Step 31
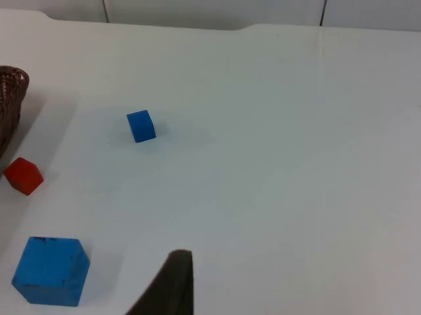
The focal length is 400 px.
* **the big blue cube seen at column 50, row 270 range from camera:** 37.3 cm
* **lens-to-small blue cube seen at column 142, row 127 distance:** 52.6 cm
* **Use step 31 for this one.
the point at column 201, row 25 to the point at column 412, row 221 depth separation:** 30.9 cm
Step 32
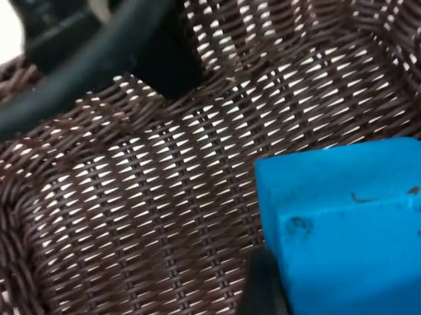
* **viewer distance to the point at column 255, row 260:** 10.7 cm
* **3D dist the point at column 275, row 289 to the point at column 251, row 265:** 1.3 cm
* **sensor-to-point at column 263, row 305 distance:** 8.4 cm
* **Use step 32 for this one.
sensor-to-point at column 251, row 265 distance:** 10.4 cm
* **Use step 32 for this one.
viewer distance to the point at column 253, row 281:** 9.5 cm
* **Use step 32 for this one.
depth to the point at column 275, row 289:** 9.1 cm
